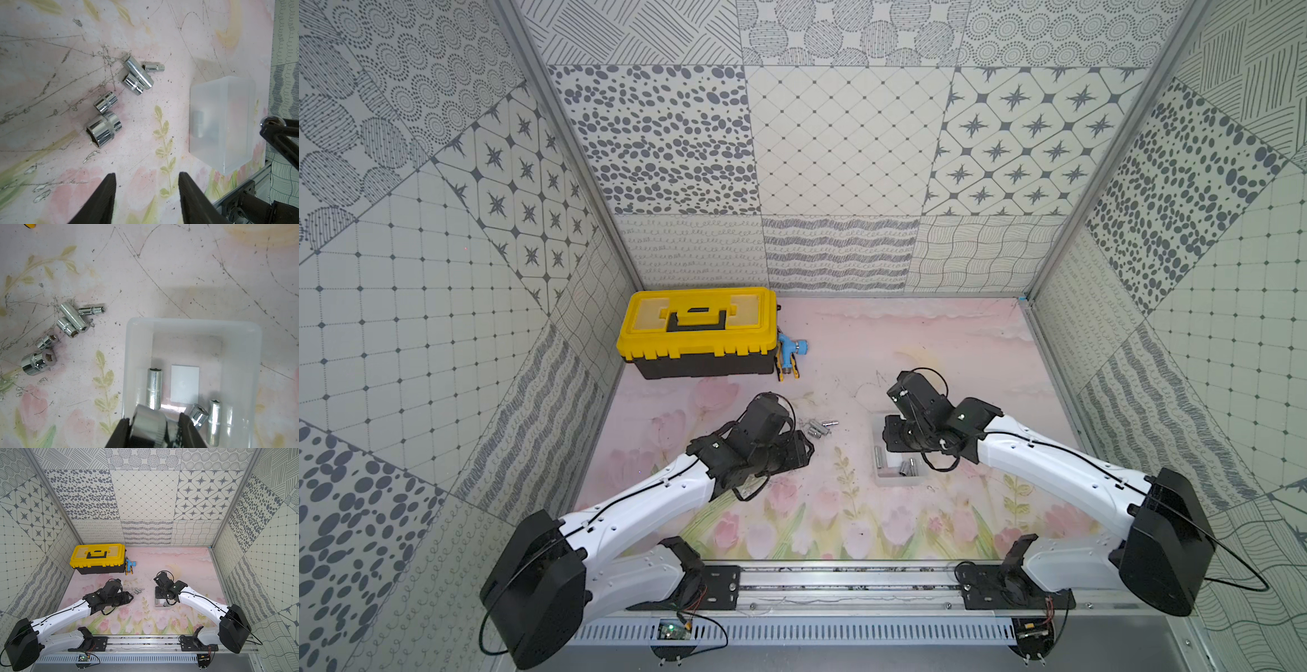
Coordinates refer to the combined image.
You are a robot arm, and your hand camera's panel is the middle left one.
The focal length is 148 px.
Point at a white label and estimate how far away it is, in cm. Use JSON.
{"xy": [184, 383], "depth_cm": 19.4}
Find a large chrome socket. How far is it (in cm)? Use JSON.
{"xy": [154, 434], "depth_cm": 7.9}
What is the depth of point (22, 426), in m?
0.26
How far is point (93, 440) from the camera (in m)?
0.23
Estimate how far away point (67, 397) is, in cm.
23.8
